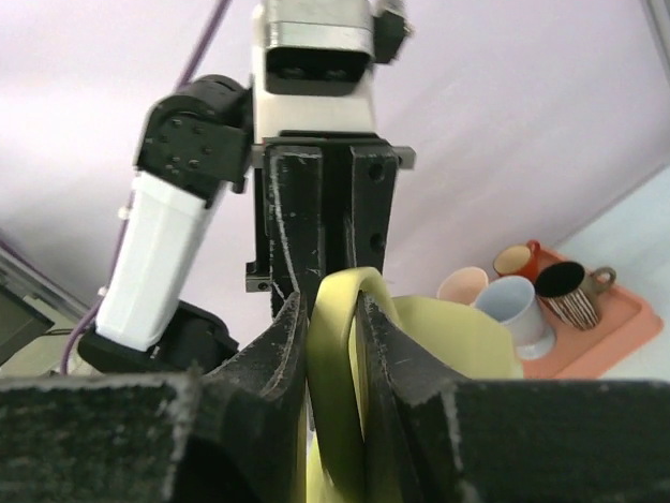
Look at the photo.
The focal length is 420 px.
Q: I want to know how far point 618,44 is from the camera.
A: Seen from the camera, point 618,44 lies at a depth of 66.3 cm.
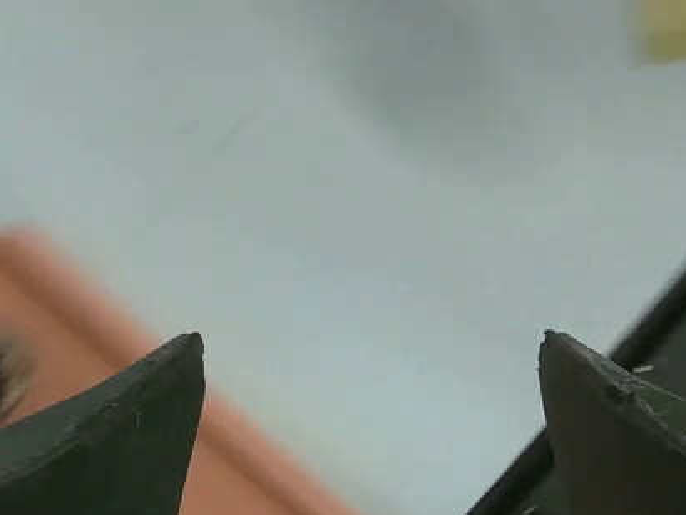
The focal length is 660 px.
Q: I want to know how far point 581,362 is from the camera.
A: Seen from the camera, point 581,362 lies at a depth of 12.0 cm.
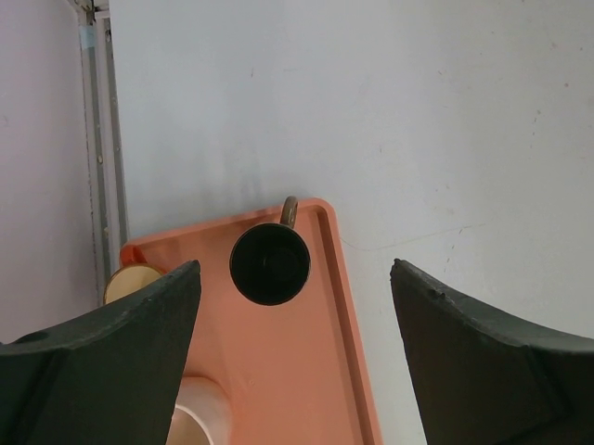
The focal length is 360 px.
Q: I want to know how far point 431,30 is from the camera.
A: Seen from the camera, point 431,30 lies at a depth of 42.4 cm.
